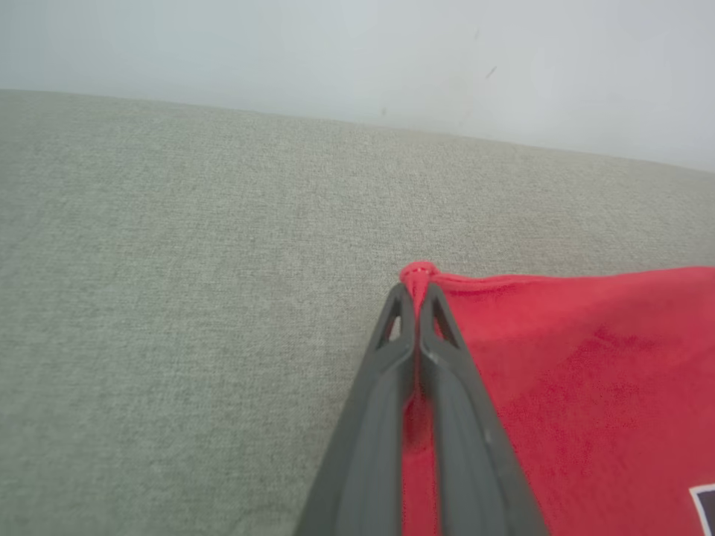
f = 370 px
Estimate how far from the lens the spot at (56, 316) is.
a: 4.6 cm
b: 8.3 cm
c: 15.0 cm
c
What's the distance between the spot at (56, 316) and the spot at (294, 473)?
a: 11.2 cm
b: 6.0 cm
a
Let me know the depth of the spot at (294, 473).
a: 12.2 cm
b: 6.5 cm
a
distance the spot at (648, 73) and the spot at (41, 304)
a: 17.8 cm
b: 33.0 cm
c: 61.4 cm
c
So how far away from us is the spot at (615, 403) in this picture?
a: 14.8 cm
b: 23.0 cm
a
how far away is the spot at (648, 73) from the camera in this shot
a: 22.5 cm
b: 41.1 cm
b
